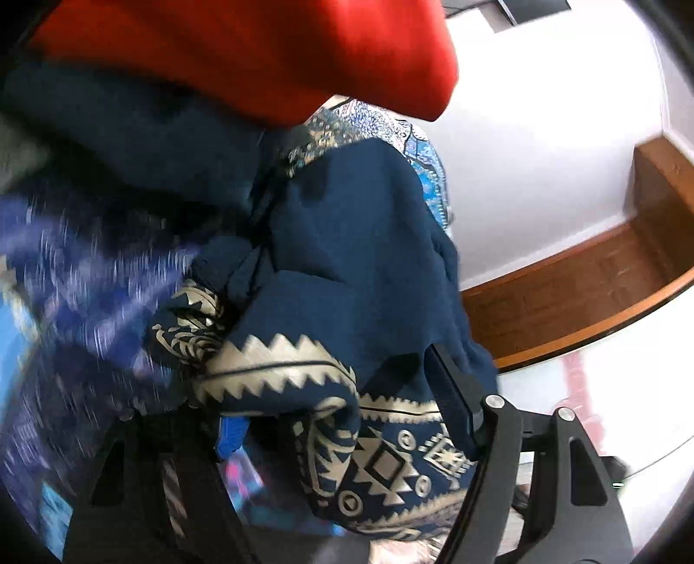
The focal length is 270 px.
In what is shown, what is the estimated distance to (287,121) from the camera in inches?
4.29

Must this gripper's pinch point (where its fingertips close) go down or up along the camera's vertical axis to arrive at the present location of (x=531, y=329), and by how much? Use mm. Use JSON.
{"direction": "down", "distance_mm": 325}

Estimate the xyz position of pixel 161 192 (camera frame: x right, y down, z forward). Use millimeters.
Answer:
(-72, -34, 80)

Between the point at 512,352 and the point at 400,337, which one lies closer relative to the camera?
the point at 400,337

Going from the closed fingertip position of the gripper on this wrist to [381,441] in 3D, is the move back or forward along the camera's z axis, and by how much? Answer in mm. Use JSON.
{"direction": "back", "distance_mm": 31}

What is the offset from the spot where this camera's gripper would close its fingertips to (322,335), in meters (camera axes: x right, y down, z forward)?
(-0.008, -0.015, -0.038)

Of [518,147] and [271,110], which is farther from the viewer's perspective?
[518,147]

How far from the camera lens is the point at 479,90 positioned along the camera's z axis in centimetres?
95.8

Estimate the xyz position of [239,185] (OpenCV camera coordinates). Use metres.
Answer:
(-0.043, -0.038, 0.095)

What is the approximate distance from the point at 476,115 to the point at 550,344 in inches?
47.25

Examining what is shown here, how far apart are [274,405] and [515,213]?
6.446 feet

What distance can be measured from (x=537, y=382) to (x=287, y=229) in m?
1.33

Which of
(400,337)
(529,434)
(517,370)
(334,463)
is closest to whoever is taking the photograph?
(529,434)

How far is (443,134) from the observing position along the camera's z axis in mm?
1208

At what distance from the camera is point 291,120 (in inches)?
4.34

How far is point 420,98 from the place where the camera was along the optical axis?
7.0 cm

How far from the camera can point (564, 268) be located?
5.169 ft

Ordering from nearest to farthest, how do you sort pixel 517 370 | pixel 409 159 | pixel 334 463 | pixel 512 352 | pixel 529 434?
1. pixel 529 434
2. pixel 334 463
3. pixel 409 159
4. pixel 517 370
5. pixel 512 352

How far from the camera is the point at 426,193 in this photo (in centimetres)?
45.6

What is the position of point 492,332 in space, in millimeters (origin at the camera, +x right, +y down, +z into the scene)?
(1109, 399, 1794)

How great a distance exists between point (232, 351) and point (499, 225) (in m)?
1.99

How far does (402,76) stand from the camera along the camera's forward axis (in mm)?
61

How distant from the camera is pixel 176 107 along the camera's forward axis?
66 millimetres

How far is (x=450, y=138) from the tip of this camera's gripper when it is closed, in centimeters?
146.6

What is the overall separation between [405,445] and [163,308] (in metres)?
0.12

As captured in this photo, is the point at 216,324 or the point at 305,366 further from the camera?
the point at 216,324
